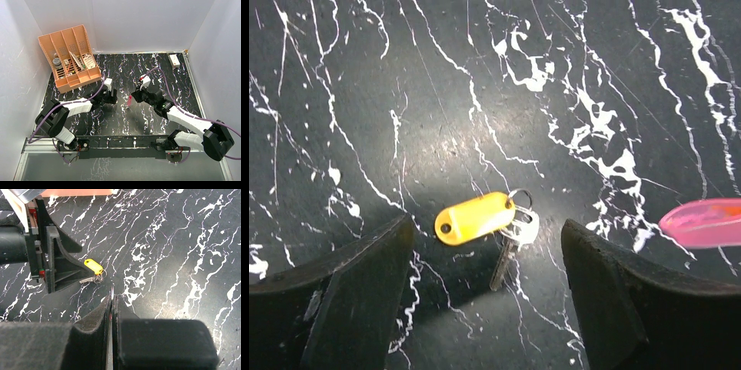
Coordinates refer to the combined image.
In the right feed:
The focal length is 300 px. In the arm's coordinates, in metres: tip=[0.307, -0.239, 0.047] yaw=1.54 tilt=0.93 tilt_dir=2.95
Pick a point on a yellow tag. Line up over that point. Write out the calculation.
Yellow tag: pixel (474, 218)
Going straight down, the gripper lands at: (476, 221)
Error right in the image ≈ -0.001 m
Error up in the image ≈ 0.002 m
Image right, in the arm's axes = (cos(yaw), sin(yaw)) = (cos(1.54), sin(1.54)) = (0.031, 1.000)
Image up, in the arm's axes = (-sin(yaw), cos(yaw)) = (-1.000, 0.031)
Move = error right × image right + error up × image up = -0.001 × (0.031, 1.000) + 0.002 × (-1.000, 0.031) = (-0.002, -0.001) m
Target = tip + move = (0.307, -0.239) + (-0.002, -0.001) = (0.305, -0.240) m
Length of the move = √((-0.002)² + (-0.001)²) = 0.002 m
Lined up before moving (within 0.02 m)? 0.002 < 0.02, so yes
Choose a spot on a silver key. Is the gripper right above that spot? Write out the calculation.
Silver key: pixel (508, 250)
Going straight down, the gripper lands at: (476, 221)
Error right in the image ≈ 0.022 m
Error up in the image ≈ -0.018 m
Image right, in the arm's axes = (cos(yaw), sin(yaw)) = (cos(1.54), sin(1.54)) = (0.031, 1.000)
Image up, in the arm's axes = (-sin(yaw), cos(yaw)) = (-1.000, 0.031)
Move = error right × image right + error up × image up = 0.022 × (0.031, 1.000) + (-0.018) × (-1.000, 0.031) = (0.019, 0.021) m
Target = tip + move = (0.307, -0.239) + (0.019, 0.021) = (0.326, -0.218) m
Length of the move = √(0.019² + 0.021²) = 0.028 m
Lined up (within 0.02 m)? 0.028 ≥ 0.02, so no
